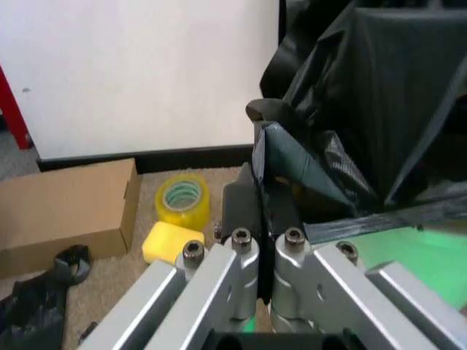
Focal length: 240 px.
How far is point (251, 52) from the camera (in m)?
0.499
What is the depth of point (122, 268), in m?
0.422
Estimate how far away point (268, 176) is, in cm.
13.3
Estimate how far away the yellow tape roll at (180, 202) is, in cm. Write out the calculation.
Real size ≈ 10.4 cm
Edge pixels: (155, 202), (209, 202)
Apparent size = 209 − 155 = 54 px
Depth = focal length × real size ÷ apparent size = 240 × 10.4 ÷ 54 = 46.2 cm
